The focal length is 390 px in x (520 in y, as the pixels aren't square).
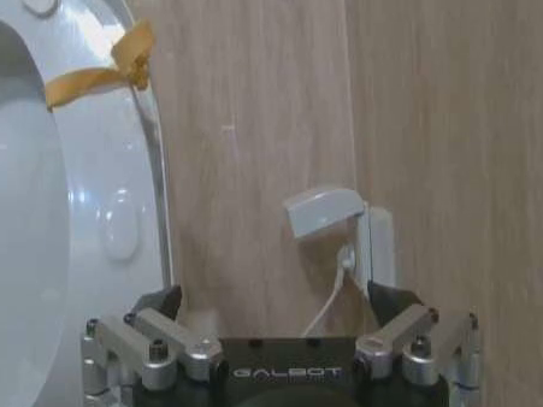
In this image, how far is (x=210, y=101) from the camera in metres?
0.670

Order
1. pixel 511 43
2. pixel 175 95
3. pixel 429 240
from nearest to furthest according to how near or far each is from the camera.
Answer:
pixel 511 43 < pixel 429 240 < pixel 175 95

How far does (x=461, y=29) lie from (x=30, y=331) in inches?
19.78

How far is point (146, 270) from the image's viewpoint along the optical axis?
12.81 inches

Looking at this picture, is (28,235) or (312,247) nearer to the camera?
(28,235)

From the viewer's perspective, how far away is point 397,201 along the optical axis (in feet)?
1.847

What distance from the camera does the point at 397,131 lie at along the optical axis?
1.794ft

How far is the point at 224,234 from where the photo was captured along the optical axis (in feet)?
2.197

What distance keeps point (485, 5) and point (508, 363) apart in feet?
0.822

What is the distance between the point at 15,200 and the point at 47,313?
9.8 centimetres

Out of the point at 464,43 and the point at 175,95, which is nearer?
the point at 464,43

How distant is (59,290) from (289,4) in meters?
0.508

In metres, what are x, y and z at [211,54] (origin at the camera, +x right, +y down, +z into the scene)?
(-0.106, -0.198, 0.672)

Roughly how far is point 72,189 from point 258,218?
36.9cm

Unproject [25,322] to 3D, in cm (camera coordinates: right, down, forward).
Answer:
(-25.2, 9.1, 39.3)

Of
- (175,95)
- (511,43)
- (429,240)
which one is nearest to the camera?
(511,43)

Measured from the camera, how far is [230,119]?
671 mm

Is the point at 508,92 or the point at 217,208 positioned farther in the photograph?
the point at 217,208

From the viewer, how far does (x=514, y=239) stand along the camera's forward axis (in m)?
0.346

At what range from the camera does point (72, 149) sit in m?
0.345

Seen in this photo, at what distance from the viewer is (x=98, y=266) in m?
0.324

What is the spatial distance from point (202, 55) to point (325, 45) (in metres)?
0.218

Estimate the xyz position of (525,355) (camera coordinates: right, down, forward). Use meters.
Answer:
(0.220, 0.098, 0.343)
